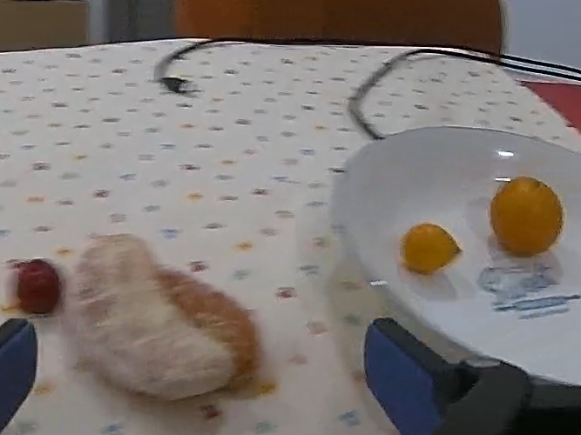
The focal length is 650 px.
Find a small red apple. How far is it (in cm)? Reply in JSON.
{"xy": [38, 279], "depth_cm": 27.3}
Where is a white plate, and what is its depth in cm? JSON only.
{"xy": [570, 311], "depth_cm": 28.3}
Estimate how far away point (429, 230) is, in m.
0.306
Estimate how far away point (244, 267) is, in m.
0.310
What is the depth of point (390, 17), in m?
0.772
